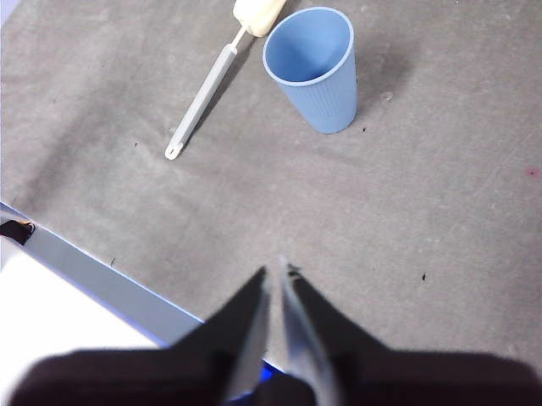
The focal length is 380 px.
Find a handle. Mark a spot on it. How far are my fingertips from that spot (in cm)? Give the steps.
Where the fingertips would meet: at (277, 275), depth ≈ 13.4 cm
Handle: at (226, 57), depth ≈ 48.0 cm
Ahead = object depth - fingertip depth = 48.0 - 13.4 = 34.6 cm
Right of the fingertips ≈ -6.4 cm
Down from the fingertips ≈ -20.8 cm
Distance = √(ahead² + right² + down²) = √(34.6² + (-6.4)² + (-20.8)²) = 40.9 cm
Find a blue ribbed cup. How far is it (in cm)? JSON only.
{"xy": [309, 58], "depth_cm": 38.7}
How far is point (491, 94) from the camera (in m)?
0.37
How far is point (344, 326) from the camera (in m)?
0.09
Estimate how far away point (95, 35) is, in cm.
62.2
